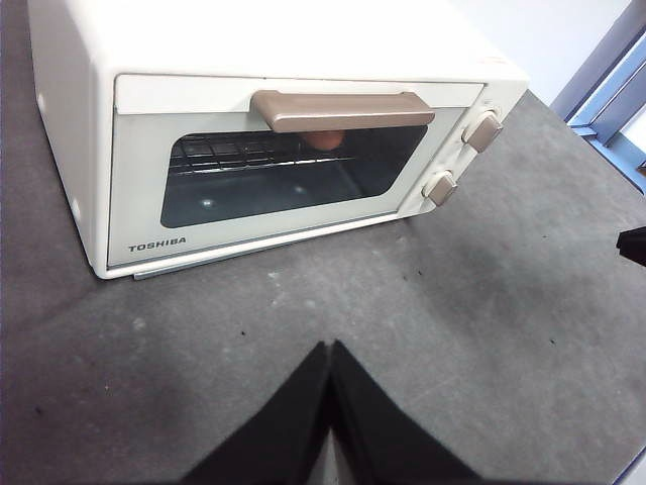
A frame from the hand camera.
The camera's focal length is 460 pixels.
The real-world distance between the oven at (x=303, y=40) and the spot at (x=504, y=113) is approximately two hundred thirty millimetres.
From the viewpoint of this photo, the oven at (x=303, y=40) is two hundred ninety-five millimetres away.
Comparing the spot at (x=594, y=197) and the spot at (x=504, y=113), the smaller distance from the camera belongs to the spot at (x=504, y=113).
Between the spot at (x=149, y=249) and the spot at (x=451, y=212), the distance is three hundred ninety-nine millimetres.
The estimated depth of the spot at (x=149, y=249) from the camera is three hundred thirty-nine millimetres.
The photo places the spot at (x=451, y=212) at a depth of six hundred seven millimetres.
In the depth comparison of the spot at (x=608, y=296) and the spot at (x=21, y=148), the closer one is the spot at (x=21, y=148).
